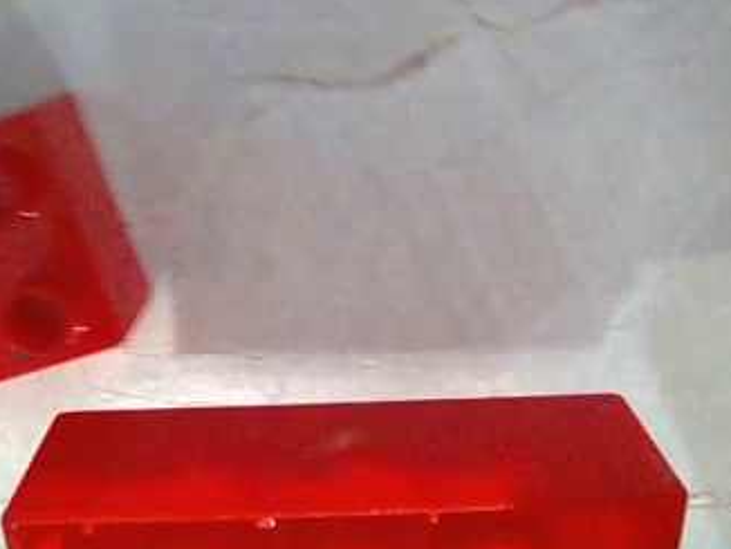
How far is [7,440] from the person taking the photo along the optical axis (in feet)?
0.45

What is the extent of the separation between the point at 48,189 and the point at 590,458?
0.07m

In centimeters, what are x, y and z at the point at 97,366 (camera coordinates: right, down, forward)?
(-4.1, 1.4, 13.3)

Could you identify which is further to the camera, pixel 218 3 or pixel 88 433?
pixel 218 3

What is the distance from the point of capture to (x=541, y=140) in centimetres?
12.4

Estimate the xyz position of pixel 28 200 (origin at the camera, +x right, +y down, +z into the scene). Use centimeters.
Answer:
(-4.0, -0.9, 10.4)

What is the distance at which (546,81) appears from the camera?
0.12 metres

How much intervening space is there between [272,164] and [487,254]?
0.111ft

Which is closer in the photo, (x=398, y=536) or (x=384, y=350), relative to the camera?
(x=398, y=536)

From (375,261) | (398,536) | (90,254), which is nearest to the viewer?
(398,536)

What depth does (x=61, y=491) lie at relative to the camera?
0.08 metres

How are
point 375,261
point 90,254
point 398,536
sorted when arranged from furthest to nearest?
point 375,261 → point 90,254 → point 398,536

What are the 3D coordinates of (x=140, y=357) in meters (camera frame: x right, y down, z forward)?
(-0.034, 0.013, 0.133)

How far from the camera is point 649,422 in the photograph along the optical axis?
0.458ft

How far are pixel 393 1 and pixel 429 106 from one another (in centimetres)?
1.5

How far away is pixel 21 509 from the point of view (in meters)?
0.08

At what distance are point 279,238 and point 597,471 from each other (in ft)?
0.20

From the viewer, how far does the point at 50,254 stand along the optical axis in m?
0.11

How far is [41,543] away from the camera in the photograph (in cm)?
8.2

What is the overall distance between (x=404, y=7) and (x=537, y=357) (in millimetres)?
55

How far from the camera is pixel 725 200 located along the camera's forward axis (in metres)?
0.13

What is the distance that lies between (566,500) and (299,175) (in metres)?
0.06

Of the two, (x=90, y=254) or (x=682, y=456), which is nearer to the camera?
(x=90, y=254)
